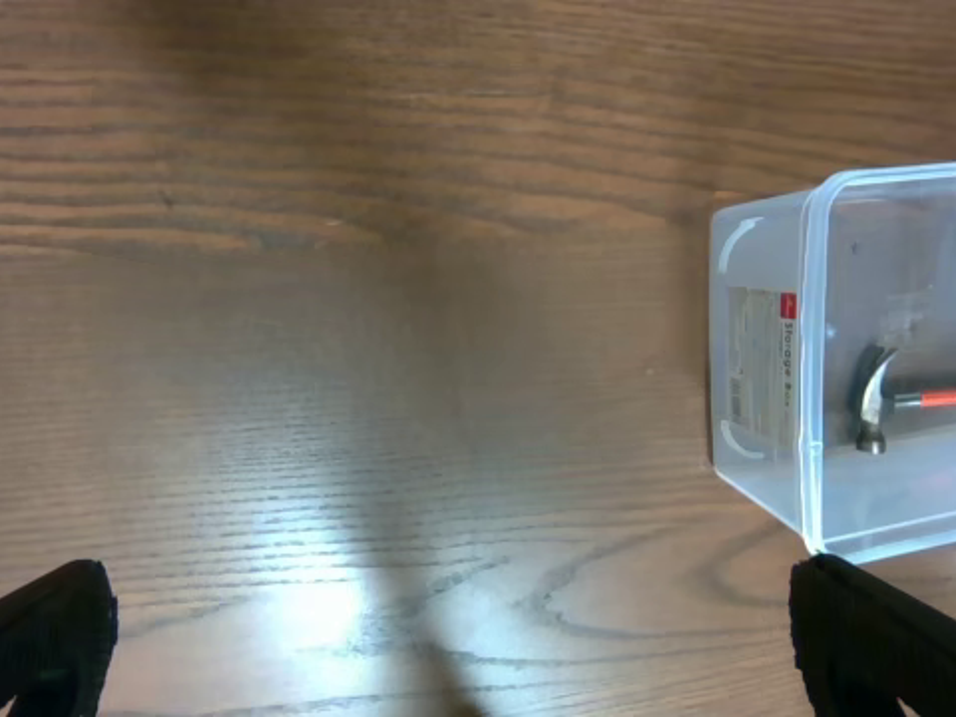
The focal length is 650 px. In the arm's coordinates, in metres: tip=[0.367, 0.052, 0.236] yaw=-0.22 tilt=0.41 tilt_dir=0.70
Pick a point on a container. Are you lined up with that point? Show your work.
Container: at (937, 259)
Going straight down, the gripper lands at: (354, 363)
Offset right in the image: about 0.371 m
Offset up in the image: about 0.058 m
Image right, in the arm's axes = (cos(yaw), sin(yaw)) = (cos(-0.22), sin(-0.22)) = (0.976, -0.218)
Image up, in the arm's axes = (-sin(yaw), cos(yaw)) = (0.218, 0.976)
Move = offset right * image right + offset up * image up = 0.371 * (0.976, -0.218) + 0.058 * (0.218, 0.976) = (0.375, -0.024) m
Goal = tip + move = (0.367, 0.052) + (0.375, -0.024) = (0.742, 0.028) m
Length of the move = sqrt(0.375^2 + (-0.024)^2) = 0.376 m
Lined up (within 0.02 m)? 0.376 >= 0.02, so no
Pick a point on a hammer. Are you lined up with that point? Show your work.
Hammer: at (875, 405)
Going straight down, the gripper lands at: (354, 363)
Offset right in the image: about 0.325 m
Offset up in the image: about -0.034 m
Image right, in the arm's axes = (cos(yaw), sin(yaw)) = (cos(-0.22), sin(-0.22)) = (0.976, -0.218)
Image up, in the arm's axes = (-sin(yaw), cos(yaw)) = (0.218, 0.976)
Move = offset right * image right + offset up * image up = 0.325 * (0.976, -0.218) + (-0.034) * (0.218, 0.976) = (0.310, -0.104) m
Goal = tip + move = (0.367, 0.052) + (0.310, -0.104) = (0.677, -0.052) m
Length of the move = sqrt(0.310^2 + (-0.104)^2) = 0.327 m
Lined up (within 0.02 m)? 0.327 >= 0.02, so no
